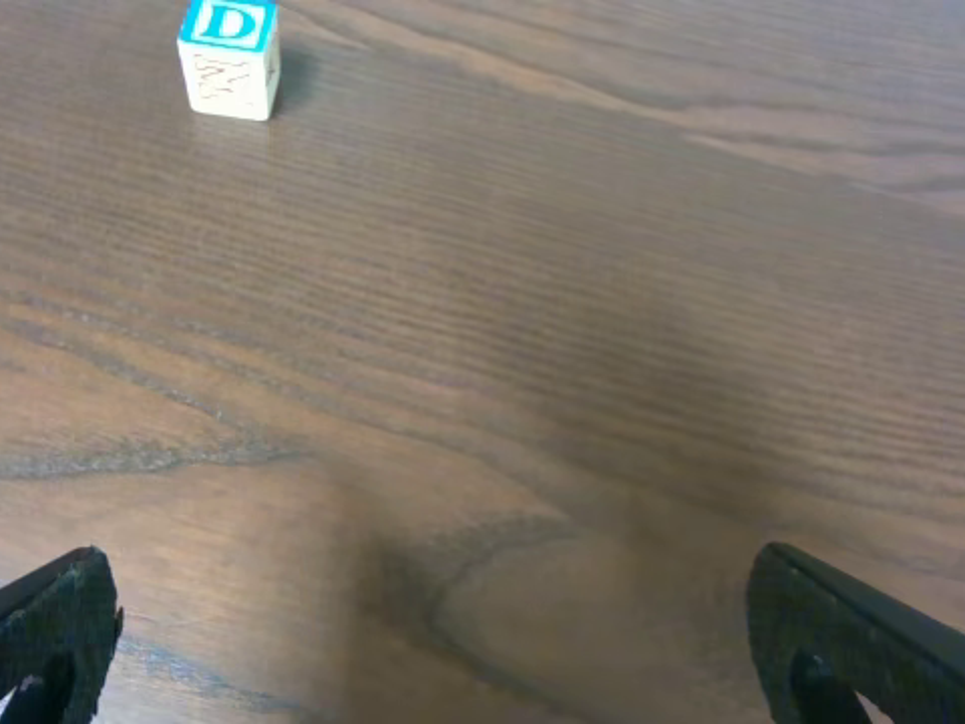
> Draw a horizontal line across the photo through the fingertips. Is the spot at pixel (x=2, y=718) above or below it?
below
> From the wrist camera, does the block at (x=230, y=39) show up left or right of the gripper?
left
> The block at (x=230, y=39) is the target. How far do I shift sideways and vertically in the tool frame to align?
left: 6.7 cm and up: 7.9 cm
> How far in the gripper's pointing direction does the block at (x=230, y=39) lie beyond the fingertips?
17.6 cm
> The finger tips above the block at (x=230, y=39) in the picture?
no
